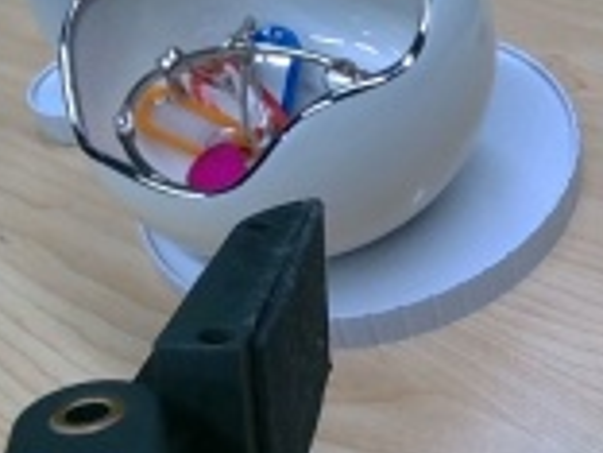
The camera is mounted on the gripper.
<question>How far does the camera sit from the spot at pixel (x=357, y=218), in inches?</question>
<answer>9.5 inches</answer>
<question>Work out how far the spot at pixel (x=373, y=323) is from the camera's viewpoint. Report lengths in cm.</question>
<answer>26.5 centimeters</answer>
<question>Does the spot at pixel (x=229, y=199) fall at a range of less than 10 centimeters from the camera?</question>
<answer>No</answer>
